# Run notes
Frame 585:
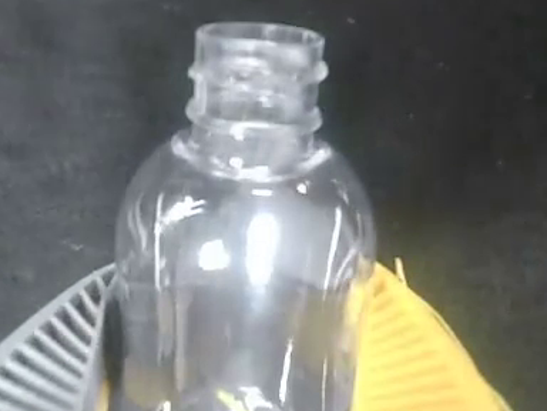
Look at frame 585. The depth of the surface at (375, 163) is 124mm.
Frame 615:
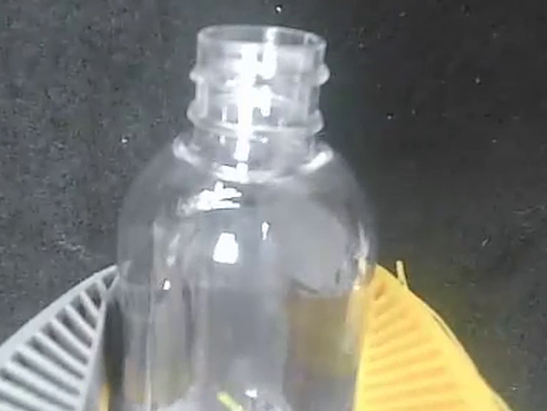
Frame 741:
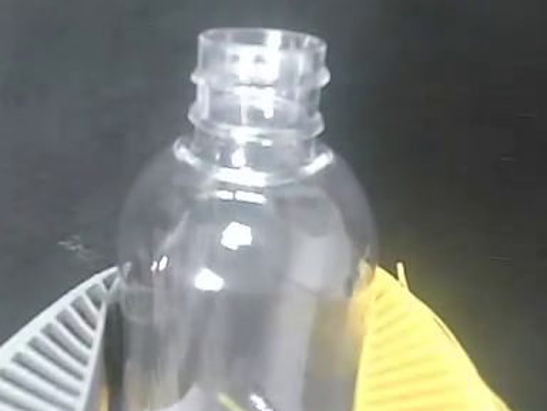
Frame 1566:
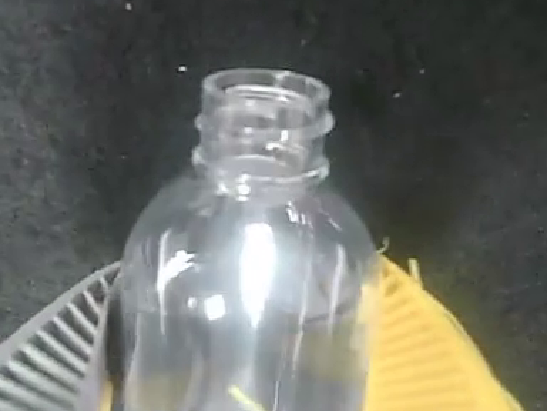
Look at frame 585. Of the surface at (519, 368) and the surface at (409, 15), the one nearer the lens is the surface at (409, 15).
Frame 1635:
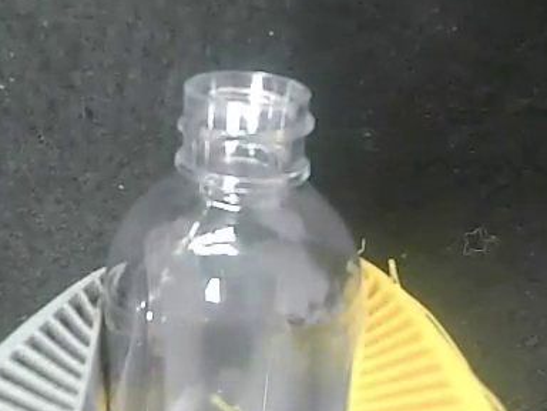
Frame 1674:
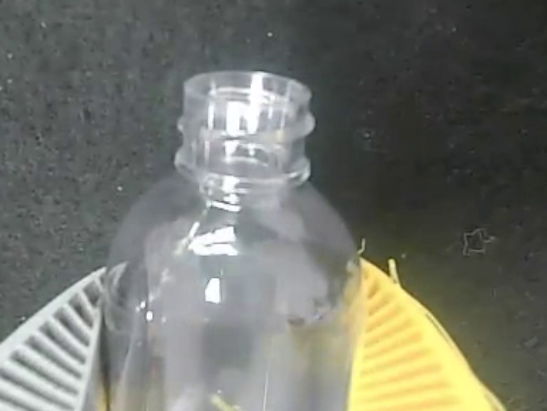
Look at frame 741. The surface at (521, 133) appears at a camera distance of 186mm.
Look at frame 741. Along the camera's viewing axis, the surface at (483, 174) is 190mm out.
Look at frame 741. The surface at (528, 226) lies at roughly 195mm from the camera.
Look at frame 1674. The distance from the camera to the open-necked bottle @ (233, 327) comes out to 100mm.
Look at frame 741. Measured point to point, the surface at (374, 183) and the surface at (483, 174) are 31mm apart.
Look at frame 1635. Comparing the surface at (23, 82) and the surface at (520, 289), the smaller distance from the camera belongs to the surface at (23, 82).
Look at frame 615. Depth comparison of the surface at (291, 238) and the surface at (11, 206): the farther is the surface at (11, 206).
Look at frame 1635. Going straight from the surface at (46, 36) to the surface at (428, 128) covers 78mm.
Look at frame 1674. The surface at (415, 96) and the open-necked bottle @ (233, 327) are 61mm apart.
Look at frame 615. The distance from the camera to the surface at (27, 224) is 159mm.
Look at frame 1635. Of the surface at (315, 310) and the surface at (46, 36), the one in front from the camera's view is the surface at (315, 310).
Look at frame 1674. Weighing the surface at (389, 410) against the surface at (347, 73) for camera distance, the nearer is the surface at (389, 410).
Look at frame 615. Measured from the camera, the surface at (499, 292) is 176mm away.
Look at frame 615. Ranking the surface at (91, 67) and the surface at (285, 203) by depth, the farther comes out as the surface at (91, 67).
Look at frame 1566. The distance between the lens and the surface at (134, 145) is 115mm.
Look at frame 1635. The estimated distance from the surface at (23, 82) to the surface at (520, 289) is 116mm.
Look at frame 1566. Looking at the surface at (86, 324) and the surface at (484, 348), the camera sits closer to the surface at (86, 324).
